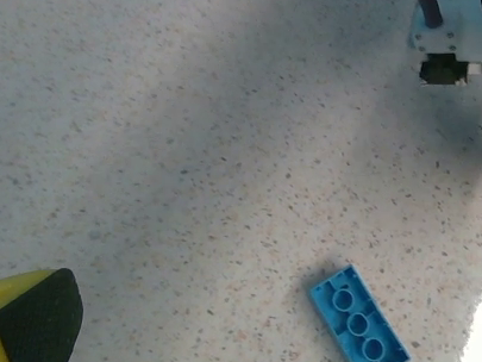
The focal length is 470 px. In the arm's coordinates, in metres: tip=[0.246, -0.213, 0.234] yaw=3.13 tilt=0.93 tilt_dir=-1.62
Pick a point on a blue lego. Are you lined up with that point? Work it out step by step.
Blue lego: at (373, 350)
Going straight down, the gripper lands at: (286, 335)
Gap right in the picture ≈ 0.051 m
Gap up in the picture ≈ -0.008 m
Picture right, in the arm's axes = (cos(yaw), sin(yaw)) = (cos(3.13), sin(3.13)) = (-1.000, 0.012)
Picture up, in the arm's axes = (-sin(yaw), cos(yaw)) = (-0.012, -1.000)
Move = gap right · picture right + gap up · picture up = 0.051 · (-1.000, 0.012) + (-0.008) · (-0.012, -1.000) = (-0.051, 0.009) m
Target = tip + move = (0.246, -0.213) + (-0.051, 0.009) = (0.195, -0.204) m
Length of the move = √((-0.051)² + 0.009²) = 0.052 m
Lined up (within 0.02 m)? 0.052 ≥ 0.02, so no
